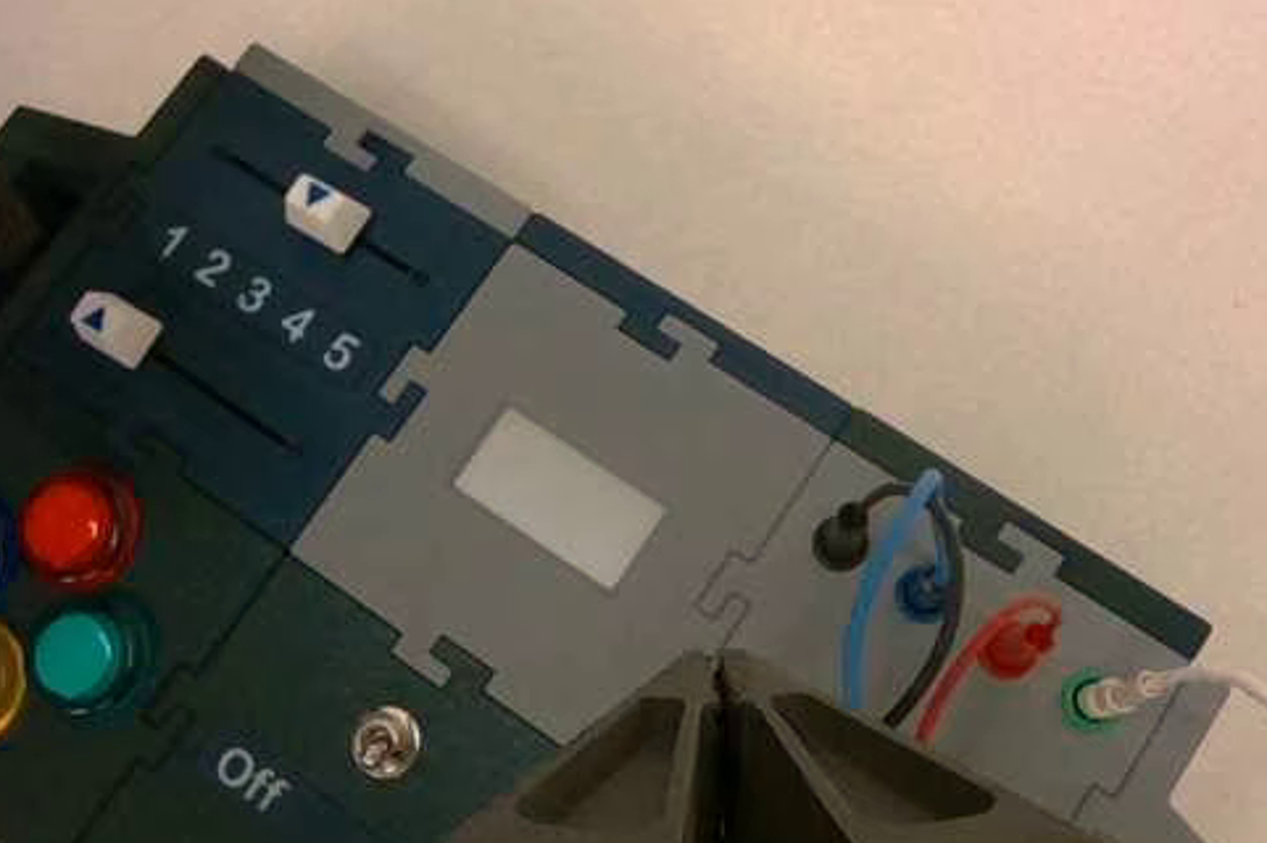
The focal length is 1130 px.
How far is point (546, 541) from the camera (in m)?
0.279
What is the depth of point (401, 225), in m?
0.299
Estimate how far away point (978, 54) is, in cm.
39.3
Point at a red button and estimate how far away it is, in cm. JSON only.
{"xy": [82, 512], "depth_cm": 28.0}
